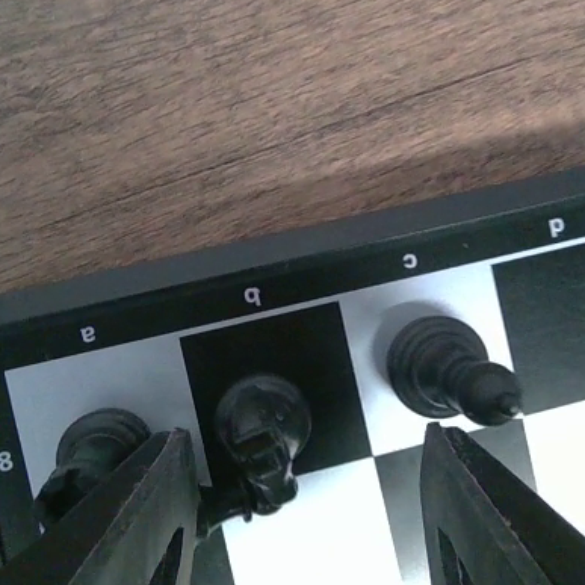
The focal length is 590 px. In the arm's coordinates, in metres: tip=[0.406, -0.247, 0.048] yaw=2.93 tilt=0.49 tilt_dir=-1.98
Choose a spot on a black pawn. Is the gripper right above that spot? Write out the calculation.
Black pawn: at (443, 375)
Spot straight below the gripper: (305, 448)
Offset right in the picture ≈ 0.023 m
Offset up in the picture ≈ 0.013 m
Picture right, in the arm's axes = (cos(yaw), sin(yaw)) = (cos(2.93), sin(2.93)) = (-0.978, 0.210)
Picture up, in the arm's axes = (-sin(yaw), cos(yaw)) = (-0.210, -0.978)
Move = offset right · picture right + offset up · picture up = 0.023 · (-0.978, 0.210) + 0.013 · (-0.210, -0.978) = (-0.025, -0.008) m
Target = tip + move = (0.406, -0.247) + (-0.025, -0.008) = (0.381, -0.255) m
Distance to move = √((-0.025)² + (-0.008)²) = 0.026 m
Lined up (within 0.02 m)? 0.026 ≥ 0.02, so no
